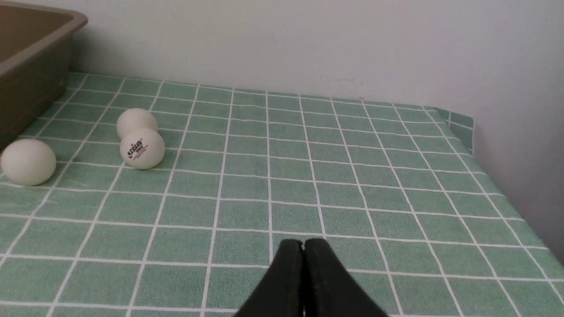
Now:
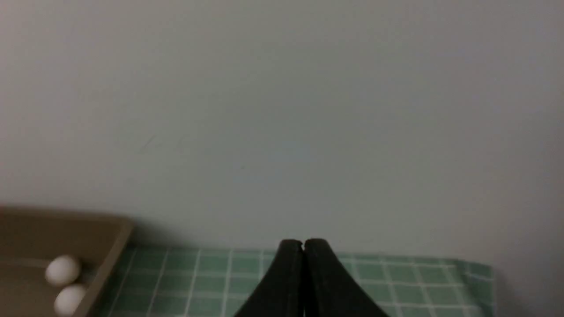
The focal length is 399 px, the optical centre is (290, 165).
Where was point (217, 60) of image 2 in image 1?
out of view
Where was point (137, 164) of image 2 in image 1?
out of view
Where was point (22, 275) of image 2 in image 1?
out of view
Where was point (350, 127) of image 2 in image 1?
out of view
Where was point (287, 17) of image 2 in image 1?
out of view
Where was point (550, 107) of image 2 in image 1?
out of view
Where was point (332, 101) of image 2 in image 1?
out of view
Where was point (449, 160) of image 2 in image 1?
out of view
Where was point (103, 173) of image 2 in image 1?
out of view
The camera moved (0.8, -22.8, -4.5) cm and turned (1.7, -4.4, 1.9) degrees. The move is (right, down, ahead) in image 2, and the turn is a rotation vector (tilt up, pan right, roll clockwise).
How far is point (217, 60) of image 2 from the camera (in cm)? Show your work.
In image 1: out of view, so can't triangulate
Depth by eye ≈ 44.3 cm
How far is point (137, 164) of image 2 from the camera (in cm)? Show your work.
In image 1: out of view, so can't triangulate
Depth by eye ≈ 52.3 cm
